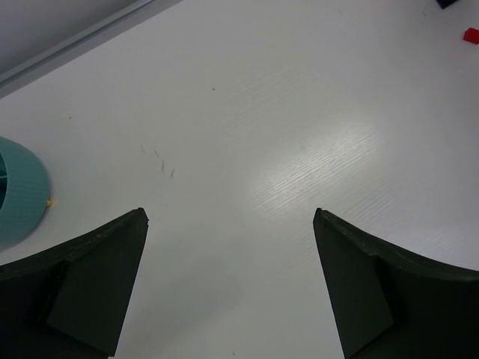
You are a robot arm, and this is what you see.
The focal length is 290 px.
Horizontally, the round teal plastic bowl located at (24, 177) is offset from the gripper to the left.
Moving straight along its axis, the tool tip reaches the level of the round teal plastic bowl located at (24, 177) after 0.143 metres.
